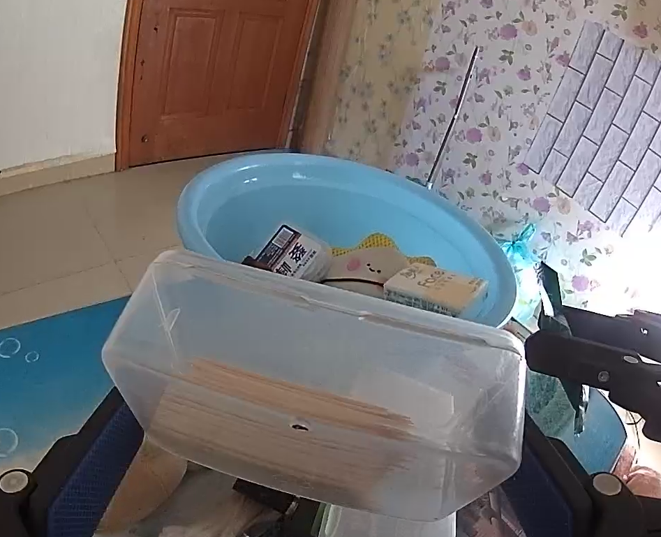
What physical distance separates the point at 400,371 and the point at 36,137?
1654 millimetres

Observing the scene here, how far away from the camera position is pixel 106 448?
8.2cm

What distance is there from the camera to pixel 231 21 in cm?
150.8

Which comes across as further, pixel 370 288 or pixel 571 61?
pixel 571 61

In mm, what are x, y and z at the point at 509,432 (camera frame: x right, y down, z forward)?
(37, 33, 78)

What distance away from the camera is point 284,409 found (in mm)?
80

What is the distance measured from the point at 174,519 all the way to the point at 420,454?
6.29 inches

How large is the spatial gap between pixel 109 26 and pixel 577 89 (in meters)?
1.619

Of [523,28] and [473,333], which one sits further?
[523,28]

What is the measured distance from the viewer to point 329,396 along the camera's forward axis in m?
0.081

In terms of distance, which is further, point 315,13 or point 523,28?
point 315,13

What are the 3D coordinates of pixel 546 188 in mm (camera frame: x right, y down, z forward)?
(762, -282, 1360)

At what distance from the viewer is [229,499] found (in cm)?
19.2

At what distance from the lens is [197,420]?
0.297 feet

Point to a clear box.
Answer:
(313, 377)

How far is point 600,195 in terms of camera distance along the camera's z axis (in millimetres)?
1220

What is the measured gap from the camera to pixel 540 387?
1.153ft

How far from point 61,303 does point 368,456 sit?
1.130 m
